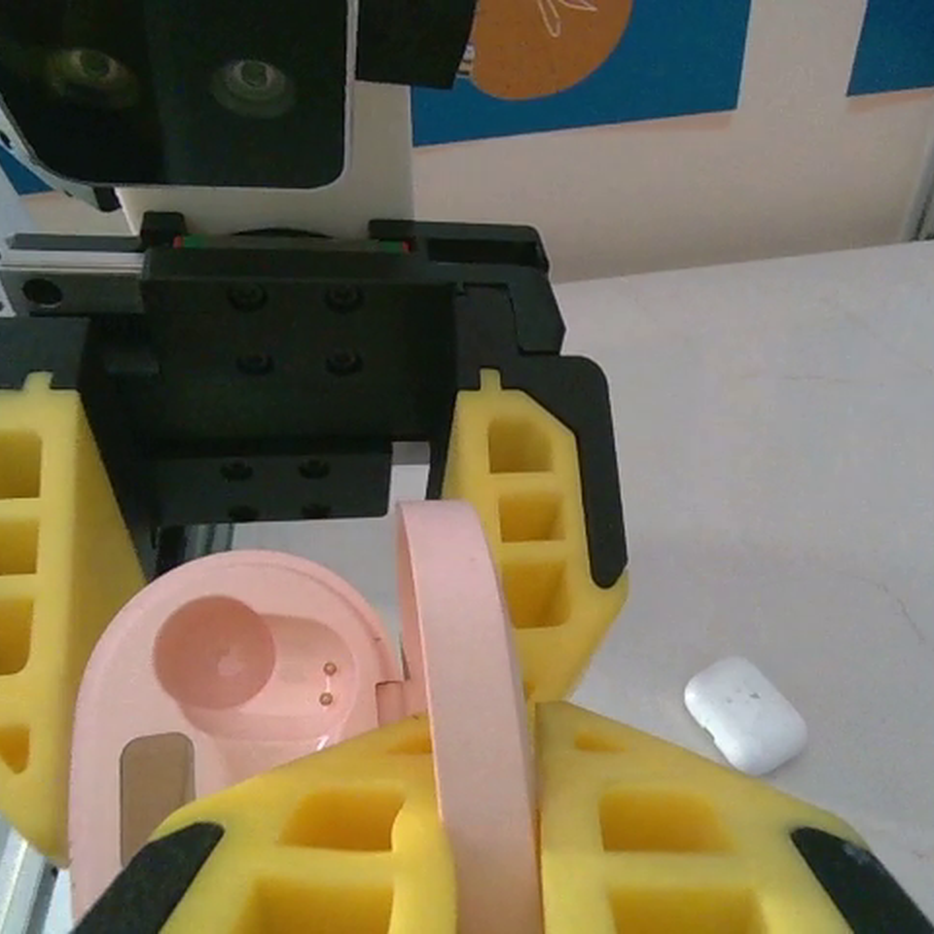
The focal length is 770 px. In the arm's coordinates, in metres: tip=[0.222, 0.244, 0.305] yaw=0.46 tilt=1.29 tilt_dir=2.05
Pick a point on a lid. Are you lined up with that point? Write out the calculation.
Lid: at (464, 682)
Going straight down, the gripper lands at: (503, 741)
Offset right in the picture ~ -0.003 m
Offset up in the picture ~ -0.010 m, after correcting for the viewing angle (in raw pixels, the point is above the landing spot)
Picture right, in the arm's axes = (cos(yaw), sin(yaw)) = (cos(0.46), sin(0.46)) = (0.896, 0.444)
Picture up, in the arm's axes = (-sin(yaw), cos(yaw)) = (-0.444, 0.896)
Move = offset right * picture right + offset up * picture up = -0.003 * (0.896, 0.444) + (-0.010) * (-0.444, 0.896) = (0.002, -0.010) m
New position = tip + move = (0.222, 0.244) + (0.002, -0.010) = (0.224, 0.234) m
Distance to move = sqrt(0.002**2 + (-0.010)**2) = 0.010 m
Lined up (within 0.02 m)? 0.010 < 0.02, so yes
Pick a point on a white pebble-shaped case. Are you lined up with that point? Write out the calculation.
White pebble-shaped case: at (746, 715)
Going straight down, the gripper lands at: (503, 741)
Offset right in the picture ~ 0.113 m
Offset up in the picture ~ 0.152 m
Picture right, in the arm's axes = (cos(yaw), sin(yaw)) = (cos(0.46), sin(0.46)) = (0.896, 0.444)
Picture up, in the arm's axes = (-sin(yaw), cos(yaw)) = (-0.444, 0.896)
Move = offset right * picture right + offset up * picture up = 0.113 * (0.896, 0.444) + 0.152 * (-0.444, 0.896) = (0.034, 0.186) m
New position = tip + move = (0.222, 0.244) + (0.034, 0.186) = (0.256, 0.430) m
Distance to move = sqrt(0.034**2 + 0.186**2) = 0.189 m
Lined up (within 0.02 m)? 0.189 >= 0.02, so no
